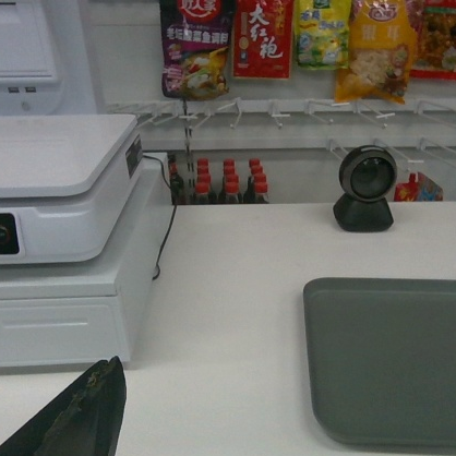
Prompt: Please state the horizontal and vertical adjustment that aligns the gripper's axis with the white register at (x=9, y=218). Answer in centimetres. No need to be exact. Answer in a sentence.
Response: In gripper coordinates, pointing the fingers straight at the white register at (x=9, y=218) calls for a shift of 21 centimeters left and 8 centimeters down.

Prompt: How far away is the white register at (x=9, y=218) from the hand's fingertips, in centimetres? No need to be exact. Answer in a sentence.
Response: The distance from the fingertips to the white register at (x=9, y=218) is 34 centimeters.

